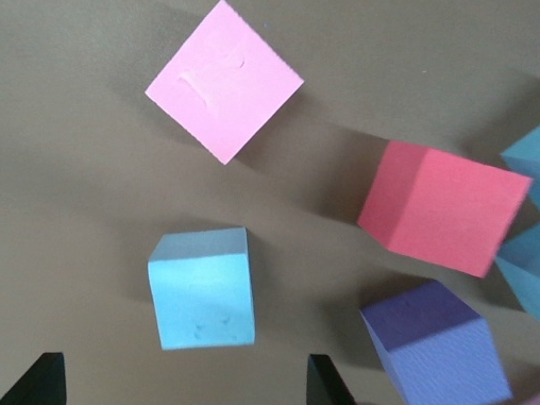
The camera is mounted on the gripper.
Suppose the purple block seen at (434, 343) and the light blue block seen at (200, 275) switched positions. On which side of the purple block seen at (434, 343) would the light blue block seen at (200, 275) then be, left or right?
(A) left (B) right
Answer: B
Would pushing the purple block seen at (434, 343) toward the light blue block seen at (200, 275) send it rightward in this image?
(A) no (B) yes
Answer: A
